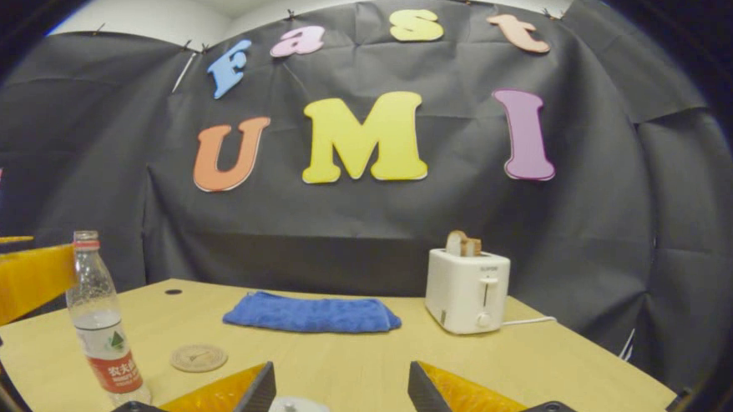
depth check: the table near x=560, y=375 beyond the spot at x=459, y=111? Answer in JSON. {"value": false}
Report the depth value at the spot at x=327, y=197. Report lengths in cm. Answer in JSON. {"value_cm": 83.0}
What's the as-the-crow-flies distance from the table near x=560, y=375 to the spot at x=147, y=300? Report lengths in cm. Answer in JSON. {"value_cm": 93.5}
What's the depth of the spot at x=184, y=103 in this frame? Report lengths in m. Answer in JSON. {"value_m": 1.142}
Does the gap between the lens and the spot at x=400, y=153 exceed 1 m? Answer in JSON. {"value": false}
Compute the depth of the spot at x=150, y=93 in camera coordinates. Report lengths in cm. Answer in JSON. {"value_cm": 103.4}
